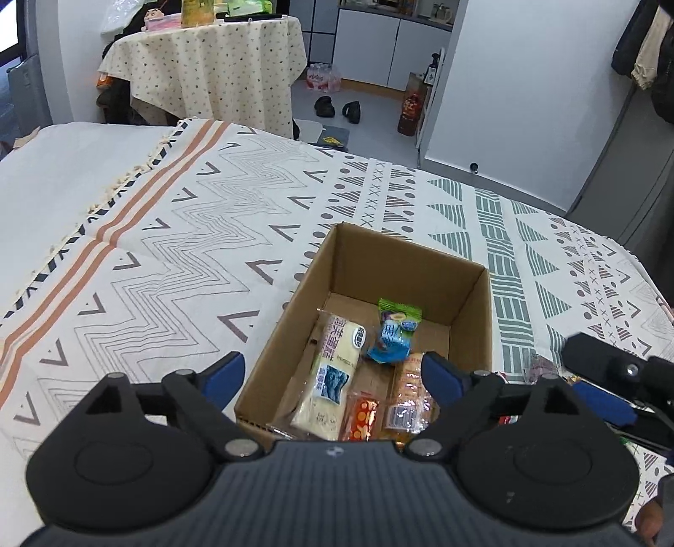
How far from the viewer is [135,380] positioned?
0.252 m

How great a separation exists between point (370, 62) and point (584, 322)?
8.225 ft

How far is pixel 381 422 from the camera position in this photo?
0.238 m

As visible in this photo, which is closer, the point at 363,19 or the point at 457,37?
the point at 457,37

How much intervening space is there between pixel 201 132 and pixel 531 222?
69.5 cm

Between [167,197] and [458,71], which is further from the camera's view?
[458,71]

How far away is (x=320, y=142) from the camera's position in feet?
5.069

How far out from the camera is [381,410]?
244 millimetres

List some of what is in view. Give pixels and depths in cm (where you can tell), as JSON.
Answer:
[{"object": "small orange packet", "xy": [362, 419], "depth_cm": 23.4}, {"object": "clear-wrapped biscuit pack", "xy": [411, 400]}, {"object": "dotted-cloth table", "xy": [219, 67], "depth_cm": 58.7}, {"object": "patterned cloth", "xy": [211, 236], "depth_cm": 40.3}, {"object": "blue-green candy pack", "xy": [394, 337], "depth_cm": 27.2}, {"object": "open cardboard box", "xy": [472, 303], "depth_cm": 28.0}]

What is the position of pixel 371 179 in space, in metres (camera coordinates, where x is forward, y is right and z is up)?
(0.540, 0.069, 0.181)

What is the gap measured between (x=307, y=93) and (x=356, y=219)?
2.102 metres

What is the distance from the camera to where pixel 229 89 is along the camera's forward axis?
64.6 cm

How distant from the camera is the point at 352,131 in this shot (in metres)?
1.699

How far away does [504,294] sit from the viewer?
394mm

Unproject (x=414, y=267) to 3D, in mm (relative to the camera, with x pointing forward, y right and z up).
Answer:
(294, 78, 12)

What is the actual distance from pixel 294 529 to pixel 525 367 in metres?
0.371

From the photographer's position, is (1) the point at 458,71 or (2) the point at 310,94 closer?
(1) the point at 458,71

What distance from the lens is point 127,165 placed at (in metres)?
0.503
